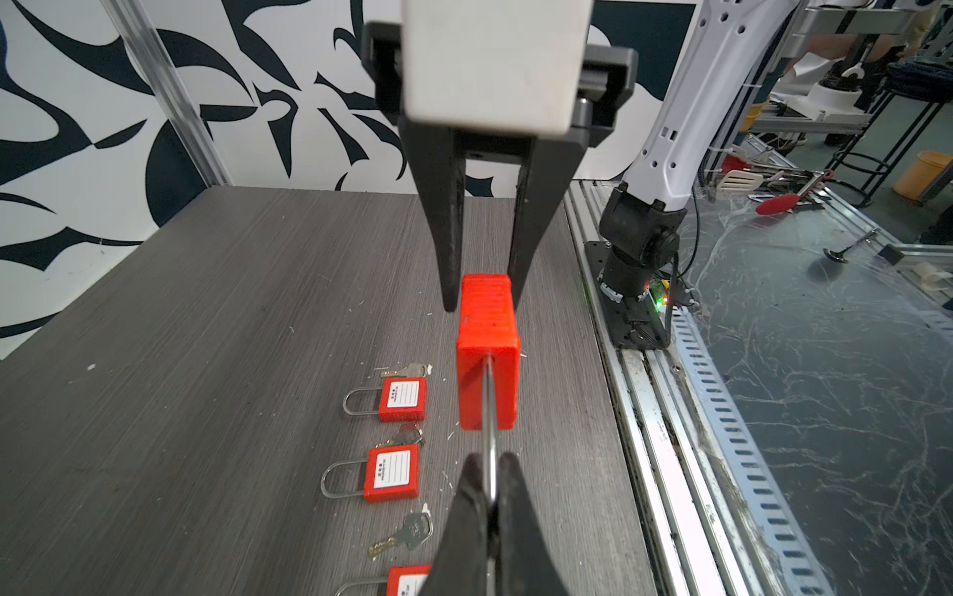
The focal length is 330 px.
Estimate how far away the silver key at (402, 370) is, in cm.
39.0
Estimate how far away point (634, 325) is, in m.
0.44
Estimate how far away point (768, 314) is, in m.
0.47
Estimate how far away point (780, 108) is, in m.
1.01
